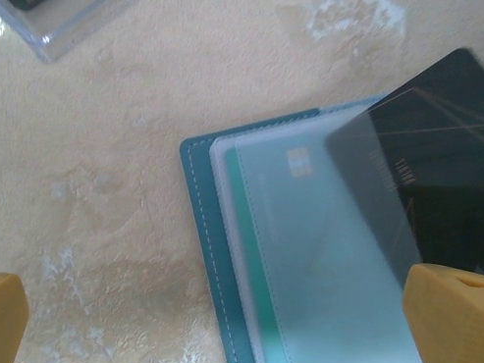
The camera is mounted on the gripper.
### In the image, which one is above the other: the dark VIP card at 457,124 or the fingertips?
the dark VIP card at 457,124

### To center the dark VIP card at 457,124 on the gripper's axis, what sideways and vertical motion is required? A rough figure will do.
right: 3 inches and up: 1 inch

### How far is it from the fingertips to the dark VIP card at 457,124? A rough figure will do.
3 inches

